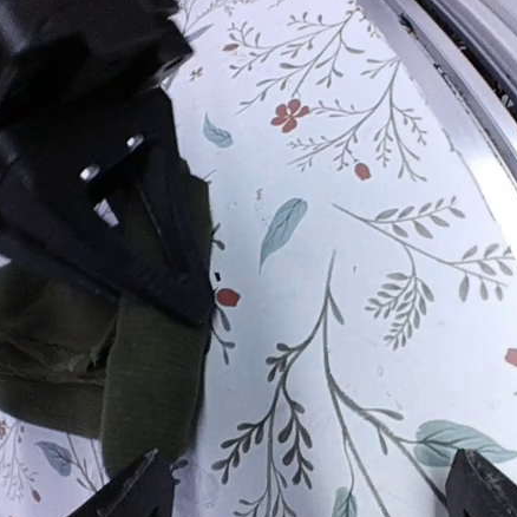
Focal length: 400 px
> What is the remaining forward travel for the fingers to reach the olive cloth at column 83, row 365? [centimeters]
4.8
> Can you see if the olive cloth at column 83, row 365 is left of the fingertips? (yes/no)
yes
